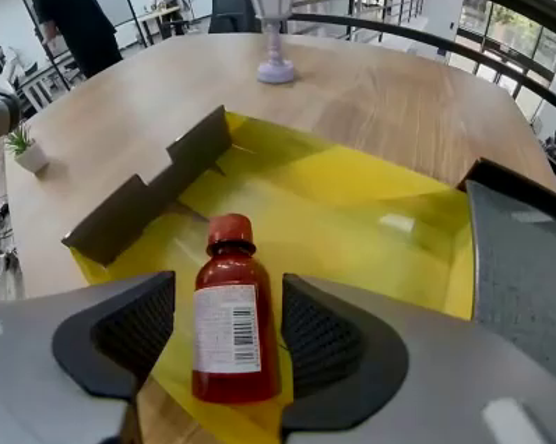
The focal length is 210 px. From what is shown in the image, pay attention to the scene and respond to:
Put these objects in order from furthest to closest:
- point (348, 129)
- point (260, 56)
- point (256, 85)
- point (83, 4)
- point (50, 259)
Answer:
point (83, 4)
point (260, 56)
point (256, 85)
point (348, 129)
point (50, 259)

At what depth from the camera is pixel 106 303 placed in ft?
0.188

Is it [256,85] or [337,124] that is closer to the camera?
[337,124]

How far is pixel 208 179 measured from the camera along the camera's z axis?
0.677ft

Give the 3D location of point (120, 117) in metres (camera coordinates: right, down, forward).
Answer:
(-0.287, -0.187, 0.288)

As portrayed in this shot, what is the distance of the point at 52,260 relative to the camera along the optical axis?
0.499 ft

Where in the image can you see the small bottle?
(229, 335)

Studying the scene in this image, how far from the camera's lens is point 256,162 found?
21.6 cm

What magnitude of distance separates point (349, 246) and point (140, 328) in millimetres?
152

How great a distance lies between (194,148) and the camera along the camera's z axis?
184 mm

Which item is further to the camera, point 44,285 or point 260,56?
point 260,56

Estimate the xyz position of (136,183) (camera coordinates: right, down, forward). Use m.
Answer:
(-0.115, -0.028, 0.145)

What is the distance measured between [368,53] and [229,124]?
17.61 inches

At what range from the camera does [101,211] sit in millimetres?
127

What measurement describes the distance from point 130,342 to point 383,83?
461mm

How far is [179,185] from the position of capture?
0.621 feet

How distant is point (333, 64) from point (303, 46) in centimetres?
14.6

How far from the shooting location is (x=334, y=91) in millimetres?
305
